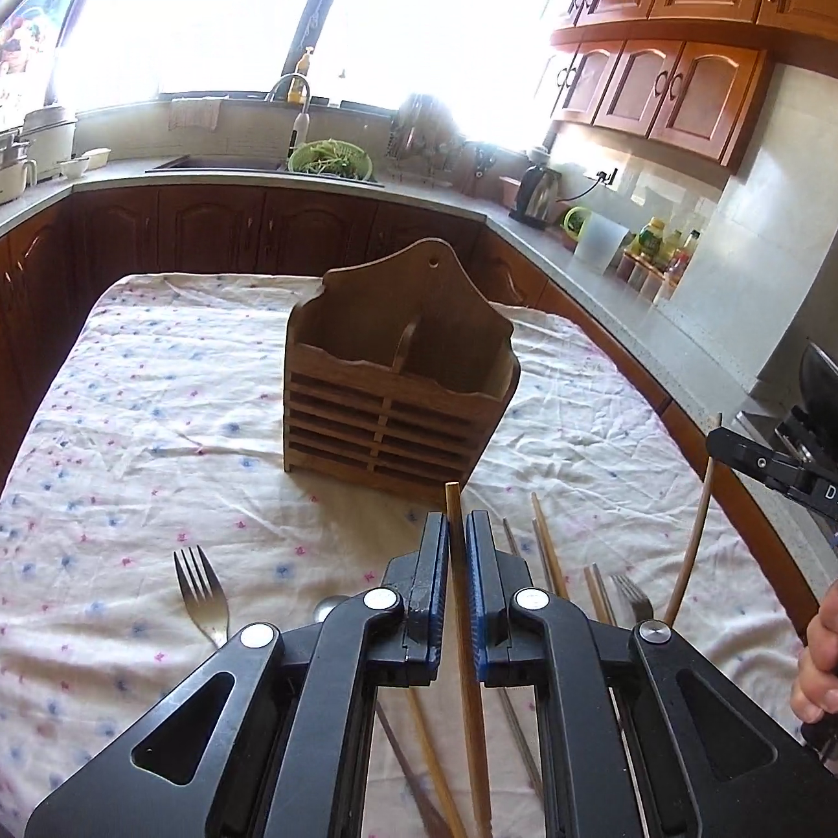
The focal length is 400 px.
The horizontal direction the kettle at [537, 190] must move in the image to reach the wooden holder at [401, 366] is left.
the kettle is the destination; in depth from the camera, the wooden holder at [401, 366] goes farther
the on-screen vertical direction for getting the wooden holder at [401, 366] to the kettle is up
